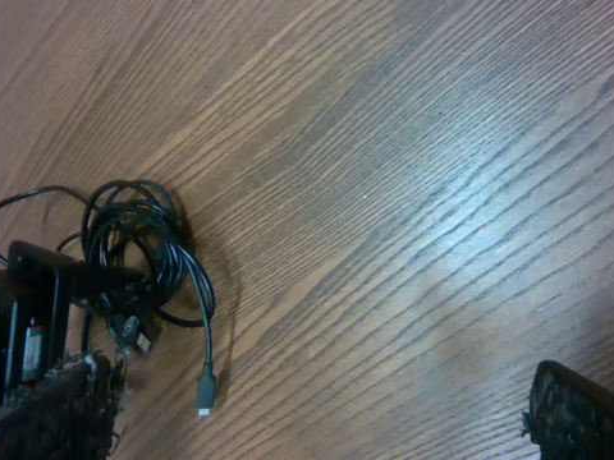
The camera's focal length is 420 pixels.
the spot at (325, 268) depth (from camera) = 273 millimeters
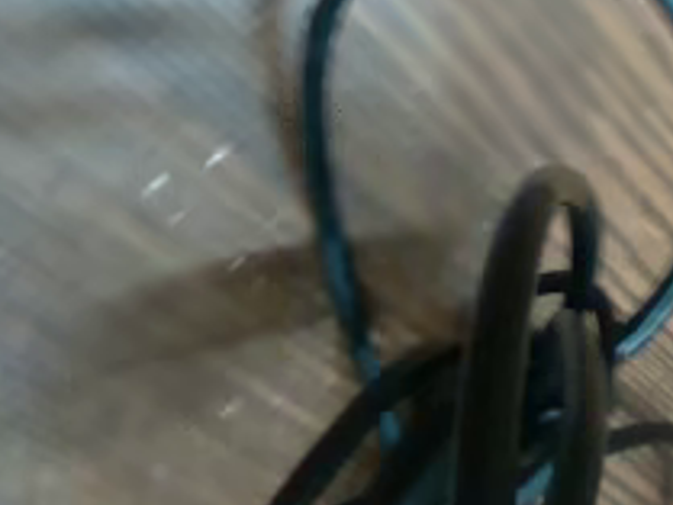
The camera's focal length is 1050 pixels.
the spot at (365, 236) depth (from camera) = 192 millimeters
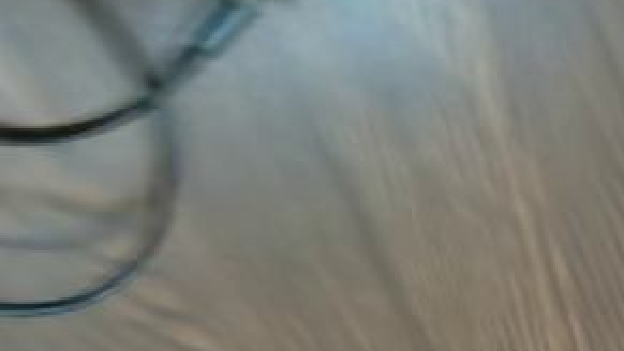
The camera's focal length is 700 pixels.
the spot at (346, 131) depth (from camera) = 282 millimeters
